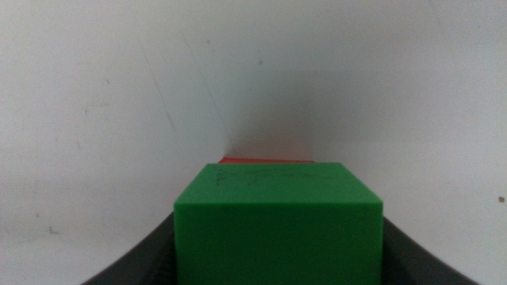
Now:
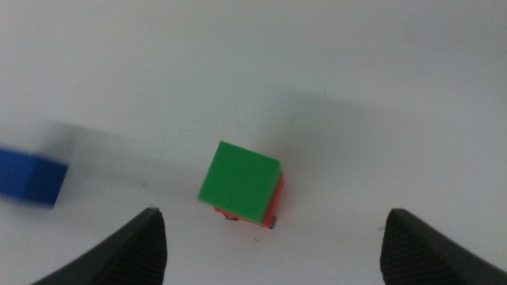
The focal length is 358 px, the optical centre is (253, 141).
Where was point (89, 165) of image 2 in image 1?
out of view
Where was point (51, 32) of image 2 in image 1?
out of view
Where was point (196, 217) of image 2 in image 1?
hidden
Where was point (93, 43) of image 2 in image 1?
out of view
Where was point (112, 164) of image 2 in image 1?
out of view
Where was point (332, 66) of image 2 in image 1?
out of view
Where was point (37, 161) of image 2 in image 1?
out of view
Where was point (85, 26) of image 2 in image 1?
out of view
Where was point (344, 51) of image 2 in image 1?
out of view
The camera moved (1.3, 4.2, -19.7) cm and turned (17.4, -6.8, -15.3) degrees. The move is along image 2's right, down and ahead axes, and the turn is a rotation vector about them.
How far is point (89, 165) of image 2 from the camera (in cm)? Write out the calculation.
Same point in image 1: out of view, so can't triangulate
Estimated depth ≈ 40.3 cm
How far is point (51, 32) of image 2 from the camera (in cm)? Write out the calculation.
Same point in image 1: out of view, so can't triangulate
Estimated depth ≈ 44.8 cm
